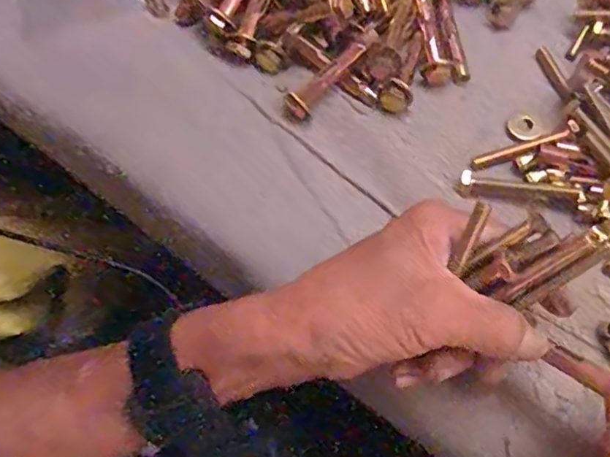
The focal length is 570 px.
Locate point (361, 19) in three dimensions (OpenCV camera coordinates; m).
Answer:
(0.035, -0.122, 0.345)

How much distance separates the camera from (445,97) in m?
0.34

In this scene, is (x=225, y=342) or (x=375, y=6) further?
(x=375, y=6)

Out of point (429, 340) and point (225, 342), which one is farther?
point (225, 342)

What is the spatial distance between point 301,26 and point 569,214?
18.6 centimetres

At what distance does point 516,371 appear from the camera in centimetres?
25.3

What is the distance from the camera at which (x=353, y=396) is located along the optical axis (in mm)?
271

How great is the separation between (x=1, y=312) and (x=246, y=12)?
333 mm

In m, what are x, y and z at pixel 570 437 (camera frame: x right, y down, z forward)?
(0.123, 0.098, 0.239)

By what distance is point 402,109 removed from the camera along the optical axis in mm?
333

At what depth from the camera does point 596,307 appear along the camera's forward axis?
10.25 inches

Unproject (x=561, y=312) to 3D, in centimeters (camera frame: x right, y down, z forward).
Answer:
(11.3, 3.7, 23.3)

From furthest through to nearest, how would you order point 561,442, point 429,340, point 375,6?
point 375,6
point 561,442
point 429,340

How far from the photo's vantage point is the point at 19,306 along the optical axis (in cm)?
52.3

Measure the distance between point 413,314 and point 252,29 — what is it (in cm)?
20.8

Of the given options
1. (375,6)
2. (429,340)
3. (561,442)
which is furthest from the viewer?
(375,6)

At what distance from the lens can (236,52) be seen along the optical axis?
0.35 metres

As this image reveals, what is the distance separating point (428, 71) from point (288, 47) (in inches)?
3.20

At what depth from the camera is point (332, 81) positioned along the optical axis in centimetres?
33.5

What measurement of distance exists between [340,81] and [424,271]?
0.503 feet

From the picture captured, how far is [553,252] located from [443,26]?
0.597ft

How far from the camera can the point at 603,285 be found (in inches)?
10.34
